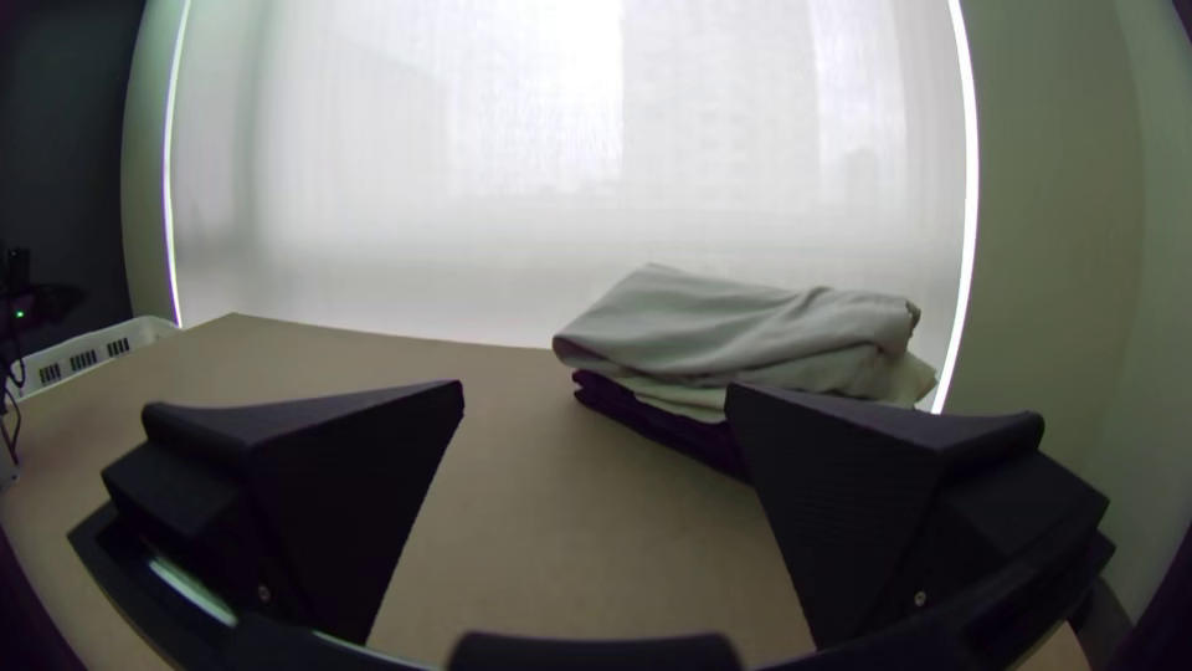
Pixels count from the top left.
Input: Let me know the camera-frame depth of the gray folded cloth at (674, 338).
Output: Measured from the camera, the gray folded cloth at (674, 338) is 36 centimeters away.
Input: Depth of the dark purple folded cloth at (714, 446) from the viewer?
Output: The range from the camera to the dark purple folded cloth at (714, 446) is 31 centimeters.
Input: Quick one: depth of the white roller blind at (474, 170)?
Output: The white roller blind at (474, 170) has a depth from the camera of 62 centimeters.
